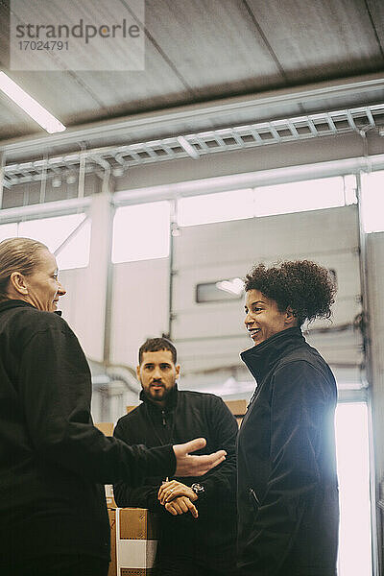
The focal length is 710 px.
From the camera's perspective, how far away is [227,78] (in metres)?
4.25

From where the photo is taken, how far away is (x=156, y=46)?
3.98 metres

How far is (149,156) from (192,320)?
1163 millimetres

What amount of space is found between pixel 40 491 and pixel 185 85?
335cm

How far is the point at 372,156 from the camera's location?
4137 mm

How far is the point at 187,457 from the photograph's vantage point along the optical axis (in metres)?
1.60

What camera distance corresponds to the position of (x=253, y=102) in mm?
4336

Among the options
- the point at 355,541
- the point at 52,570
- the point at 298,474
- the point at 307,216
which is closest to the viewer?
the point at 52,570

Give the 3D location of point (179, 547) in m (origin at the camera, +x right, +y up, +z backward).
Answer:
(-0.05, -1.06, -2.89)

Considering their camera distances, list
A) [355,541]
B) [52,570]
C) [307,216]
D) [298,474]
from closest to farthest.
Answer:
[52,570]
[298,474]
[355,541]
[307,216]

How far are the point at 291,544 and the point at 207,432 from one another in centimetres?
143

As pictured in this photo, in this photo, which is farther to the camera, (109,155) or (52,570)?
(109,155)

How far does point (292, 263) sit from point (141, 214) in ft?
7.71

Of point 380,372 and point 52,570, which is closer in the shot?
point 52,570

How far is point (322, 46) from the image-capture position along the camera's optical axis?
3.93m

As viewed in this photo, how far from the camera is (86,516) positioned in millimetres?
1481

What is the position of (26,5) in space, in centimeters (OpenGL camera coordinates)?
(-86, 147, -371)

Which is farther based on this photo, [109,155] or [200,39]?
[109,155]

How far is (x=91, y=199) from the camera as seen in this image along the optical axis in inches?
185

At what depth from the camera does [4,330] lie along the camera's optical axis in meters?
1.57

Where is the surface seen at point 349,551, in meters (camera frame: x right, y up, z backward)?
(0.79, -1.32, -3.56)

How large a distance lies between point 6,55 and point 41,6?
0.48 m

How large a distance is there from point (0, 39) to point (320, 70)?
5.99ft
